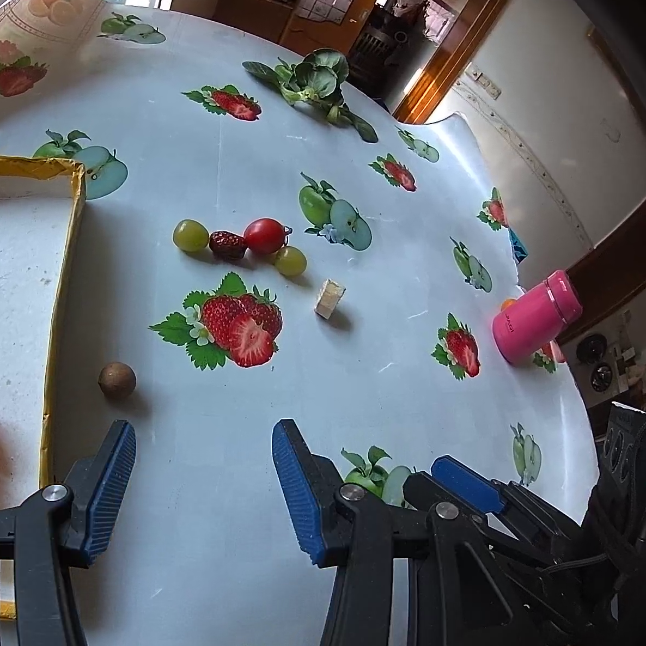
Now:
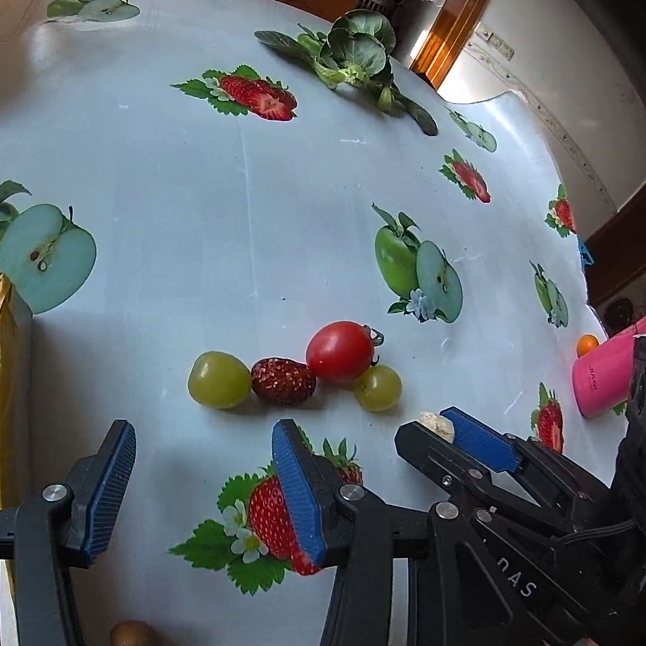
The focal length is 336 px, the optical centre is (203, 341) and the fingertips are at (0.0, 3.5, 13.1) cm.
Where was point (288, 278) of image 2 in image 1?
[239, 202]
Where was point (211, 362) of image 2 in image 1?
[187, 224]
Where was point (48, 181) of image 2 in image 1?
[102, 134]
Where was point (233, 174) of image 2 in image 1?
[213, 145]
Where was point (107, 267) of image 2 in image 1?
[133, 182]
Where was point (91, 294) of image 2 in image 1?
[122, 193]
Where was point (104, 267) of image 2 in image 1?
[132, 182]
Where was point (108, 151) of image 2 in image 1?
[139, 124]
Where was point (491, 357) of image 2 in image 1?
[396, 280]
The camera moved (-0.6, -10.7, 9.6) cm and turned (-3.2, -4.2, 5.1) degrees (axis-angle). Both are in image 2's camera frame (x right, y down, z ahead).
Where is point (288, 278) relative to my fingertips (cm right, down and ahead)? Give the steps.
Match in image 1: (239, 202)
Lens distortion: too large to triangulate
Estimated depth: about 16.9 cm
Right of the camera: about 4.4 cm
Down from the camera: about -3.3 cm
From the fingertips = (right, down, depth) - fingertips = (4.4, -3.3, 16.9) - (0.0, 3.5, 13.1) = (4.4, -6.8, 3.8) cm
Between the fingers? no
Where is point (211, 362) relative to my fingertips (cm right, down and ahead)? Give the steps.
Match in image 1: (187, 224)
Lens distortion: small
Without the rotation = (187, 224) rotated by (3.2, 4.2, -5.1) degrees = (200, 204)
Shift in y = 204 - 362 = -158 px
Pixels from centre = 204 - 341 = -137 px
Depth = (focal length * move down - pixels from centre * move ahead) / shift = (336 * (-10.7) - (-137) * 9.6) / (-158) = (-3595.2 - (-1315.2)) / (-158) = -2280 / (-158) = 14.4 cm
Right of the camera = (x - centre x) * depth / focal length = (211 - 203) * 14.4 / 336 = 0.3 cm
Down from the camera = (y - centre y) * depth / focal length = (362 - 341) * 14.4 / 336 = 0.9 cm
From the fingertips = (right, down, depth) - fingertips = (0.3, 0.9, 14.4) - (0.0, 3.5, 13.1) = (0.3, -2.6, 1.3) cm
Between the fingers? no
